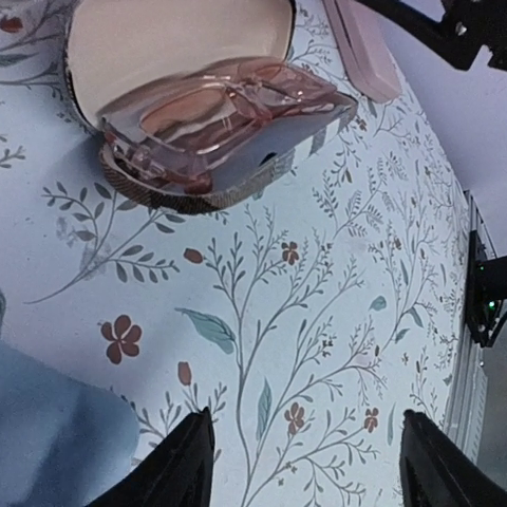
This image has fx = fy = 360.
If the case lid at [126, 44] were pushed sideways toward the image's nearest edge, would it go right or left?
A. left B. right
A
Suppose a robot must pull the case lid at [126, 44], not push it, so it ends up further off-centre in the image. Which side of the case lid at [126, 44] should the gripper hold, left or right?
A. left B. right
A
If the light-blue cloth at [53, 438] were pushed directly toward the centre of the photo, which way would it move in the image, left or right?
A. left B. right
B
